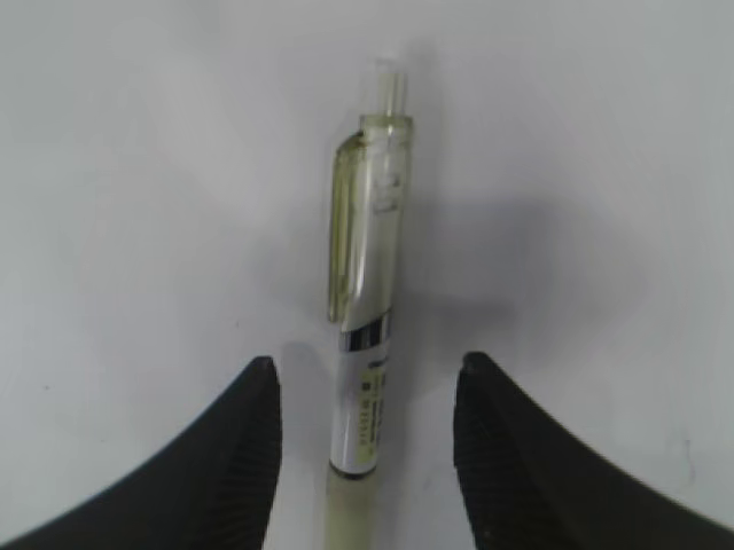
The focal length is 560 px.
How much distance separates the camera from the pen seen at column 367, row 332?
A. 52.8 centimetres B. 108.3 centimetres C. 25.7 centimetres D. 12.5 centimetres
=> D
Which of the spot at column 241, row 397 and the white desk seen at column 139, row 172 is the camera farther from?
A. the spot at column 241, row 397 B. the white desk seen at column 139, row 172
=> B
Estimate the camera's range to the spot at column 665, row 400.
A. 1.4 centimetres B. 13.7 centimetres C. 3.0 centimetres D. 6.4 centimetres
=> B
